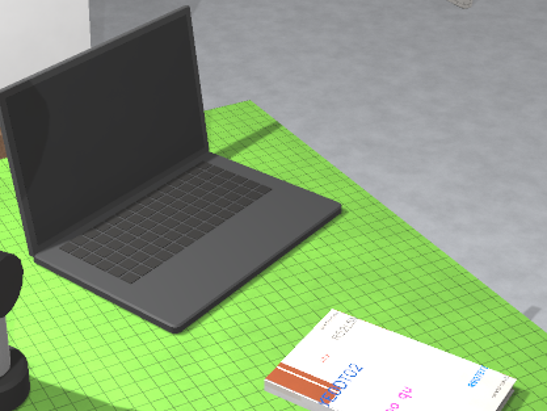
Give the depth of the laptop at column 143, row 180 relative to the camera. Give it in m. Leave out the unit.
1.38

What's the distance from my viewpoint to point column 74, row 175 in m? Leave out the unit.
1.28

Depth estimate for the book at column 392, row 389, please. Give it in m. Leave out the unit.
1.08

